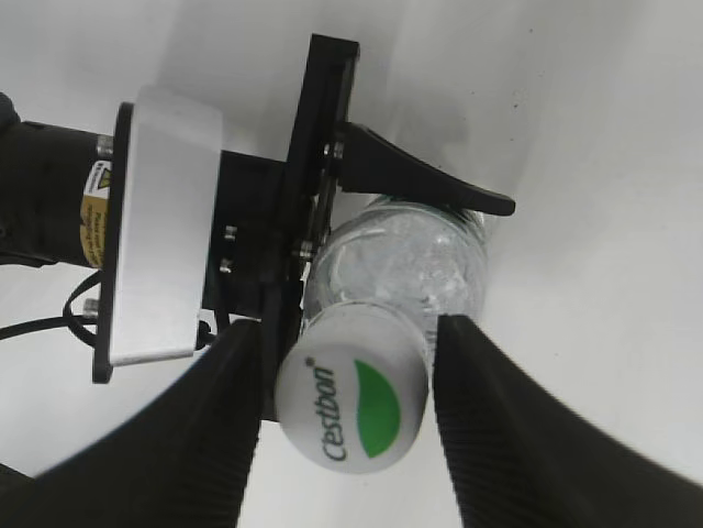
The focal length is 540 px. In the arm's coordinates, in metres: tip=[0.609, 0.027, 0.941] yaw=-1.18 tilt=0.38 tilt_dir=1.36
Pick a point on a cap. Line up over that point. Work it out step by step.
Cap: at (352, 405)
Spot straight below the gripper: (349, 356)
Error right in the picture ≈ 0.005 m
Error up in the picture ≈ -0.003 m
Picture right, in the arm's axes = (cos(yaw), sin(yaw)) = (cos(-1.18), sin(-1.18)) = (0.381, -0.925)
Picture up, in the arm's axes = (-sin(yaw), cos(yaw)) = (0.925, 0.381)
Move = error right × picture right + error up × picture up = 0.005 × (0.381, -0.925) + (-0.003) × (0.925, 0.381) = (-0.001, -0.006) m
Target = tip + move = (0.609, 0.027) + (-0.001, -0.006) = (0.608, 0.021) m
Length of the move = √((-0.001)² + (-0.006)²) = 0.006 m
Lined up before moving (within 0.02 m)? 0.006 < 0.02, so yes
